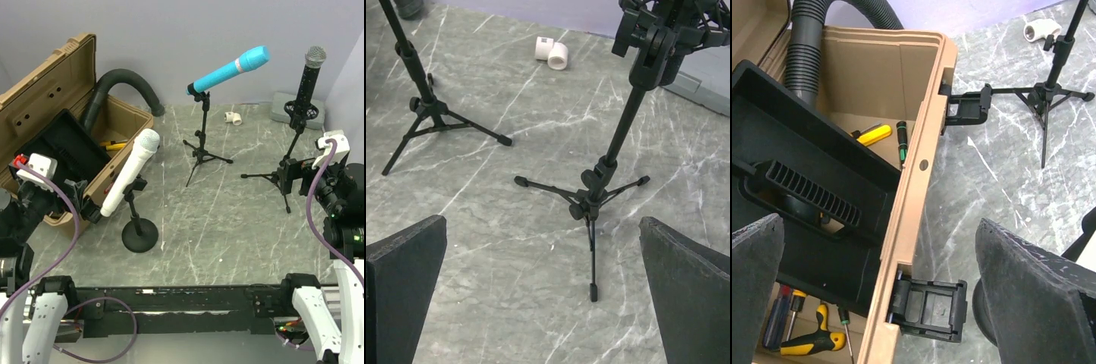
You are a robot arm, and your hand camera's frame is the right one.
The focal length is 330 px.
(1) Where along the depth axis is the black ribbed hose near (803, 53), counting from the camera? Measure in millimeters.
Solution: 432
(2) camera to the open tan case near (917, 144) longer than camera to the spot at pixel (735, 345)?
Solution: yes
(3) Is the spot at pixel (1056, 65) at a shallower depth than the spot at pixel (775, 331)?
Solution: no
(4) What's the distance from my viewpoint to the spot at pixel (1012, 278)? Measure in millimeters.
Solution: 105
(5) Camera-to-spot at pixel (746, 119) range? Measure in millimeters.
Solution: 368
